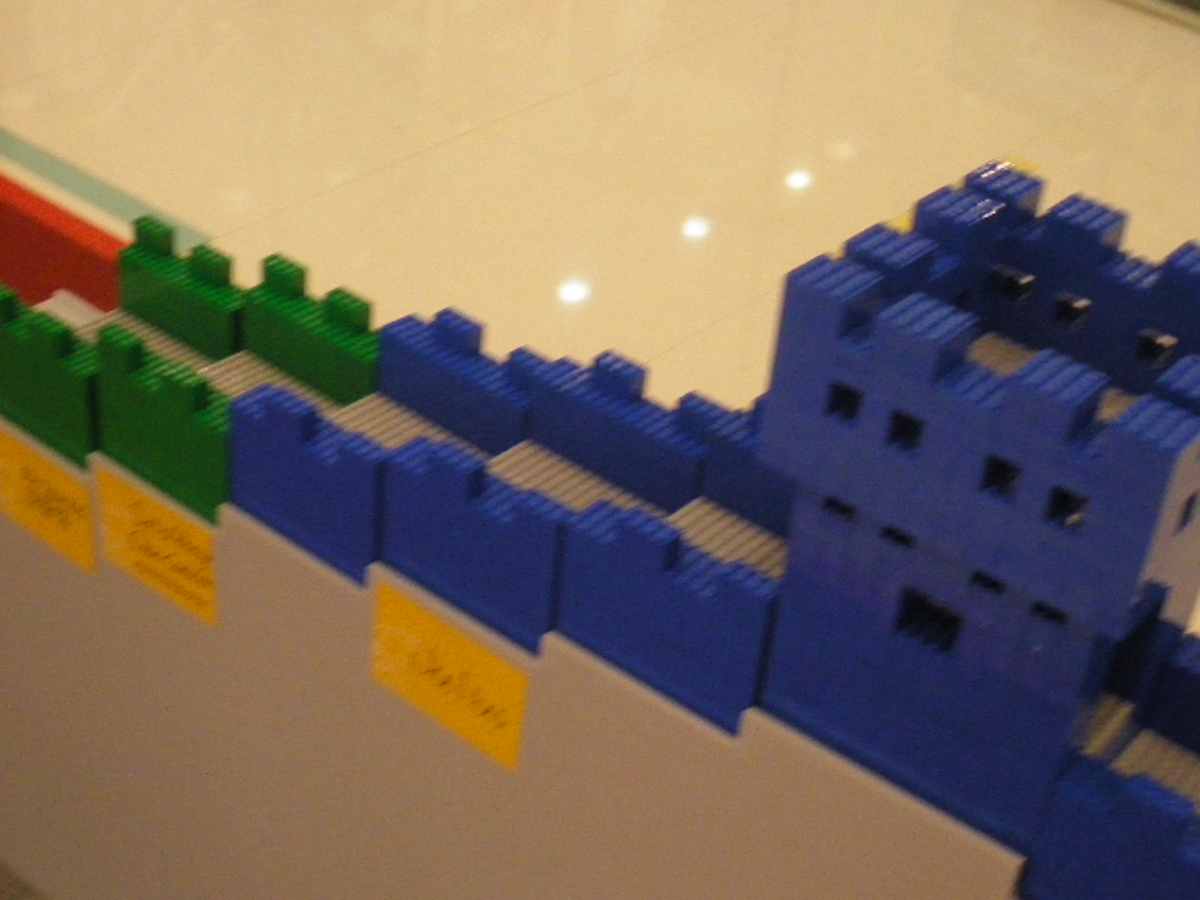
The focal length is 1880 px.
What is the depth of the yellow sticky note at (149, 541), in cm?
124.5
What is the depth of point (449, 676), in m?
1.109
